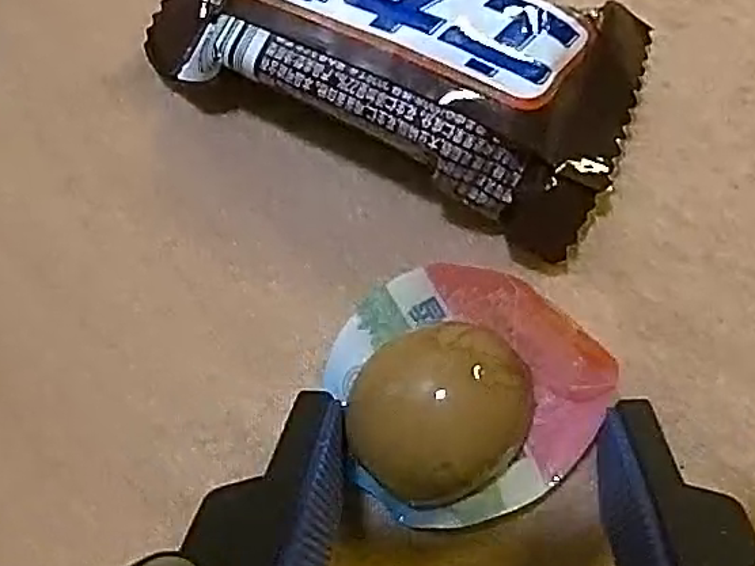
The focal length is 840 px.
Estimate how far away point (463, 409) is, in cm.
11.4
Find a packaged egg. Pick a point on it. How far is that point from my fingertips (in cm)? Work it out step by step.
Where the fingertips would meet: pixel (468, 440), depth ≈ 12.9 cm
Packaged egg: pixel (446, 418), depth ≈ 11.3 cm
Forward = object depth − fingertip depth = 11.3 − 12.9 = -1.6 cm
Right of the fingertips ≈ -0.3 cm
Down from the fingertips ≈ -0.8 cm
Straight-line distance = √(forward² + right² + down²) = √((-1.6)² + (-0.3)² + (-0.8)²) = 1.8 cm
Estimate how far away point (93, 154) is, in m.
0.14
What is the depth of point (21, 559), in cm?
12.9
